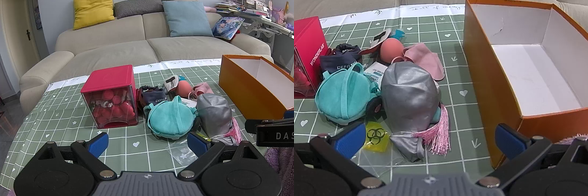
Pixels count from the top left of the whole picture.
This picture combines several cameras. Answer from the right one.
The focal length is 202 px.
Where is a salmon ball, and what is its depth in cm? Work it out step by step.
Pixel: (391, 50)
Edges: (380, 55), (401, 43)
Size in pixels = sqrt((401 - 380)^2 + (55 - 43)^2) = 24 px
True size: about 4.9 cm
Depth = focal length * true size / size in pixels = 202 * 4.9 / 24 = 41.2 cm
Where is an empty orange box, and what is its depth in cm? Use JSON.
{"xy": [536, 124], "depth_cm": 16.4}
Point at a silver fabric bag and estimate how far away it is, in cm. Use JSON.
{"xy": [410, 96], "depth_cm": 26.5}
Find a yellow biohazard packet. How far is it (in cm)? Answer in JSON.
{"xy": [376, 136], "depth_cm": 27.8}
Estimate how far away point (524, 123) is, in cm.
16.3
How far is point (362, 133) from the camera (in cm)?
12.2
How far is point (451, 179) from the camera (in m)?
0.06
